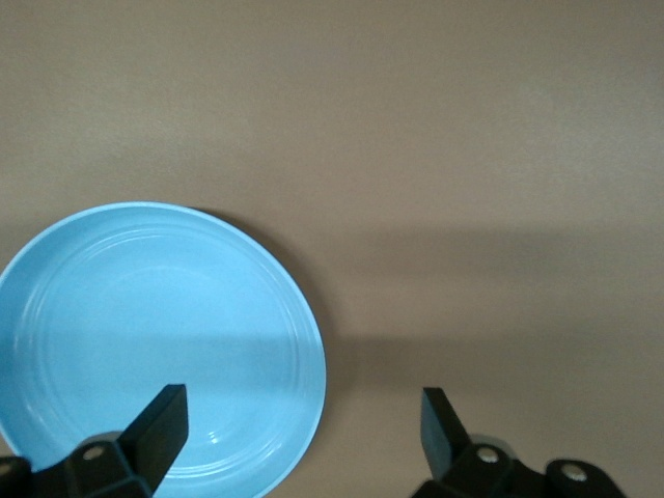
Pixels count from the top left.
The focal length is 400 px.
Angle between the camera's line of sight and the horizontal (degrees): 82
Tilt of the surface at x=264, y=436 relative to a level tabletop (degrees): 20
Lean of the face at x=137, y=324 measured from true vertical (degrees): 89
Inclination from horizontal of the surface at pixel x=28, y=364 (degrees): 24
